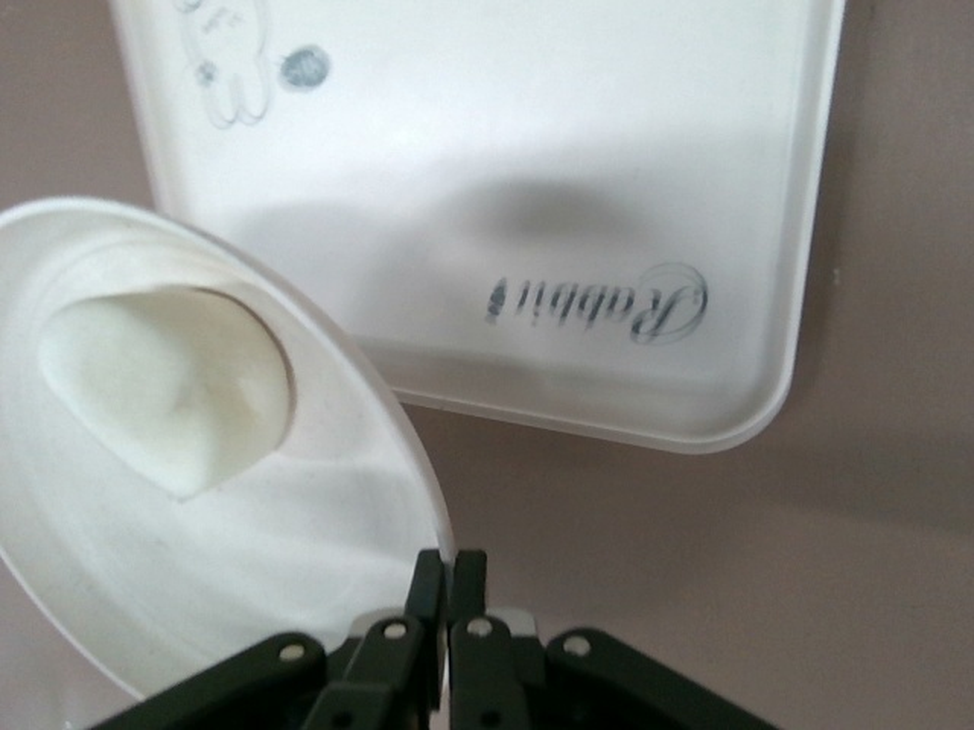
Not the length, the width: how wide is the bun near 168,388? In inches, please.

approx. 2.4 inches

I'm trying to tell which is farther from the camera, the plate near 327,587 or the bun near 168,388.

the plate

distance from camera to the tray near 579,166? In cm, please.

approx. 21.1 centimeters

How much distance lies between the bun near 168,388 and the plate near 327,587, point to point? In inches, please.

approx. 3.7 inches

